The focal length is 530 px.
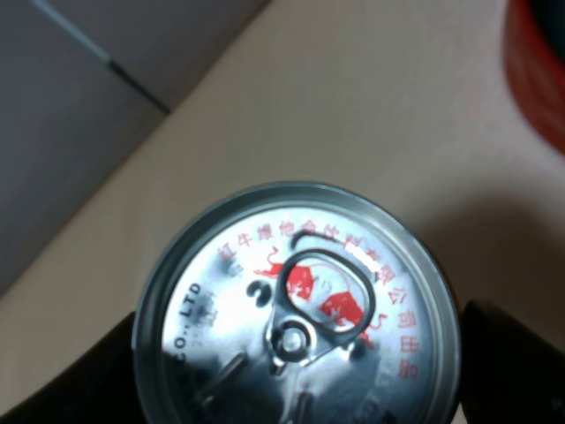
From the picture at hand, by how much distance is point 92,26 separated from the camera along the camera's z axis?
0.285 metres

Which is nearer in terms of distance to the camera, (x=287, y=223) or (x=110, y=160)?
(x=287, y=223)

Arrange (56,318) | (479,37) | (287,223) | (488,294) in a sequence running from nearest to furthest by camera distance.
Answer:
1. (287,223)
2. (488,294)
3. (479,37)
4. (56,318)

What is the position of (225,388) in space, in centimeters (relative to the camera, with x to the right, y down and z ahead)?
(-1.1, 3.2, 9.9)

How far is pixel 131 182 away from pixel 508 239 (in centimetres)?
21.1

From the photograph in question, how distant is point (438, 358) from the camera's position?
0.094 meters

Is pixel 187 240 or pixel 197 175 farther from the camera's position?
pixel 197 175

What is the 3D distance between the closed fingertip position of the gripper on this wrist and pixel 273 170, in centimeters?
18.2

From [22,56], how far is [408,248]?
0.244 m

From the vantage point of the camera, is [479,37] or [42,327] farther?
[42,327]

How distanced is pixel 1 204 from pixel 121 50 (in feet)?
0.368

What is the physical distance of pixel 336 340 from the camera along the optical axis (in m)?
0.097

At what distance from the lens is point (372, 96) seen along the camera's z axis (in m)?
0.291

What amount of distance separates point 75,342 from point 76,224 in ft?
0.227

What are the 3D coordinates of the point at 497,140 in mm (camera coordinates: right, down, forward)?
(104, -37, 267)

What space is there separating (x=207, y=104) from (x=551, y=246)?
20.0cm

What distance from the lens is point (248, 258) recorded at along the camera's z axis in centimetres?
10.5

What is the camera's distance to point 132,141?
33.6cm

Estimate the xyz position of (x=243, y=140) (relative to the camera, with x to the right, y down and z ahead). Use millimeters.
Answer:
(-25, -43, 306)

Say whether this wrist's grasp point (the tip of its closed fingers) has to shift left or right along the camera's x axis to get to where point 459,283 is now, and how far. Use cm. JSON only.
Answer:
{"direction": "right", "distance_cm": 7.9}

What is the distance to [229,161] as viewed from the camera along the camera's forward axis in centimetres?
30.5

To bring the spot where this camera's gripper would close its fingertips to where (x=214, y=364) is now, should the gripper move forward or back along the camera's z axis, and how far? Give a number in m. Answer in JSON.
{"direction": "back", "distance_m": 0.023}

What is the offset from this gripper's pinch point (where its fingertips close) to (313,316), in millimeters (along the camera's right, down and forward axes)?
(1, -11, -25)

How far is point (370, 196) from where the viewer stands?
0.278 meters

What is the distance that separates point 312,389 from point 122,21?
0.850 ft

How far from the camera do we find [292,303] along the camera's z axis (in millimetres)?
100

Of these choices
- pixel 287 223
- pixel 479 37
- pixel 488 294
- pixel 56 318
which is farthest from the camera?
pixel 56 318
